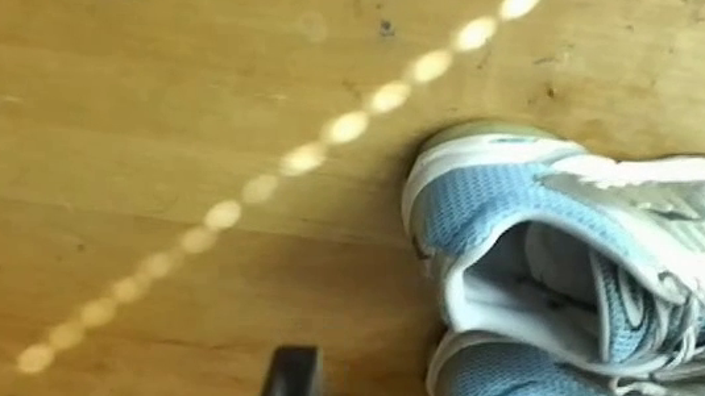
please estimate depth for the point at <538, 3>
0.484 metres
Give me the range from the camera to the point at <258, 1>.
0.491 metres
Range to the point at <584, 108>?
0.506 metres
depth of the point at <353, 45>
0.498 metres
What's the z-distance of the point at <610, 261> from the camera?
0.446 metres
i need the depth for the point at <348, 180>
0.532 metres
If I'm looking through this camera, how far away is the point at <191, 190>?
0.538 metres
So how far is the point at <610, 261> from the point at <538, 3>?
0.134 metres
